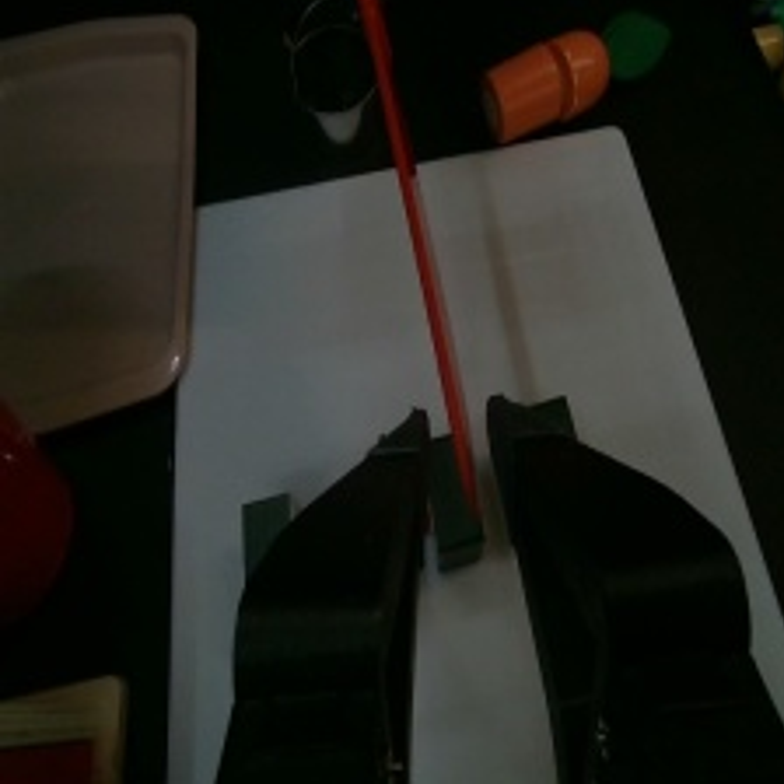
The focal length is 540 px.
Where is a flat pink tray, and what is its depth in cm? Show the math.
Pixel: (82, 222)
Edges: (97, 414), (98, 22)
Size in pixels = √((98 − 97)² + (414 − 22)²) = 392 px
True size ≈ 20.4 cm
Depth = focal length × true size / size in pixels = 540 × 20.4 / 392 = 28.1 cm
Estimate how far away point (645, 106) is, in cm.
31.7
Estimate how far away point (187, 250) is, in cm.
28.9
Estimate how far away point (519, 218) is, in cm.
29.4
